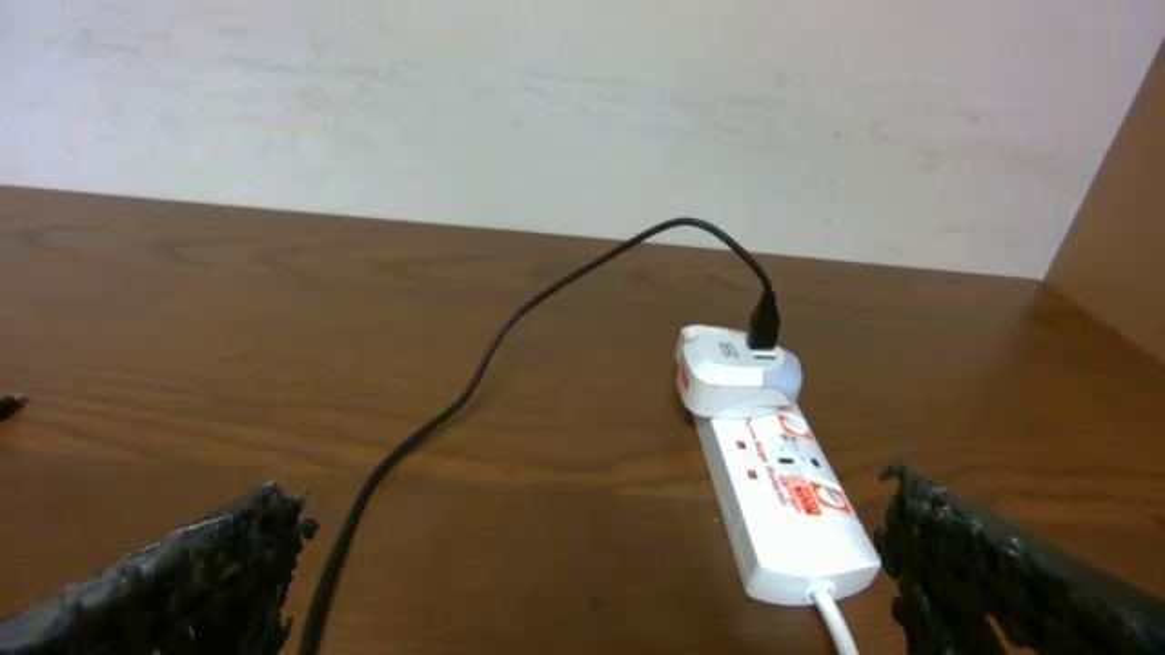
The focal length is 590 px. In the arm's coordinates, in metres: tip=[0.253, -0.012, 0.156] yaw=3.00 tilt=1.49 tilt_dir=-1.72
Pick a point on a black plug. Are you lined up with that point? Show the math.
Black plug: pixel (767, 317)
Spot straight below the gripper: below the picture
Error right in the picture ≈ 0.120 m
Error up in the picture ≈ 0.245 m
Picture right, in the arm's axes = (cos(yaw), sin(yaw)) = (cos(3.00), sin(3.00)) = (-0.990, 0.141)
Picture up, in the arm's axes = (-sin(yaw), cos(yaw)) = (-0.141, -0.990)
Move = error right × picture right + error up × picture up = 0.120 × (-0.990, 0.141) + 0.245 × (-0.141, -0.990) = (-0.153, -0.226) m
Goal = tip + move = (0.253, -0.012) + (-0.153, -0.226) = (0.100, -0.238) m
Length of the move = √((-0.153)² + (-0.226)²) = 0.273 m
Lined up (within 0.02 m)? 0.273 ≥ 0.02, so no
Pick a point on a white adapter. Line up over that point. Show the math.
White adapter: pixel (803, 548)
Spot straight below the gripper: below the picture
Error right in the picture ≈ 0.117 m
Error up in the picture ≈ 0.124 m
Picture right, in the arm's axes = (cos(yaw), sin(yaw)) = (cos(3.00), sin(3.00)) = (-0.990, 0.141)
Picture up, in the arm's axes = (-sin(yaw), cos(yaw)) = (-0.141, -0.990)
Move = error right × picture right + error up × picture up = 0.117 × (-0.990, 0.141) + 0.124 × (-0.141, -0.990) = (-0.133, -0.106) m
Goal = tip + move = (0.253, -0.012) + (-0.133, -0.106) = (0.120, -0.118) m
Length of the move = √((-0.133)² + (-0.106)²) = 0.170 m
Already lined up (within 0.02 m)? 0.170 ≥ 0.02, so no
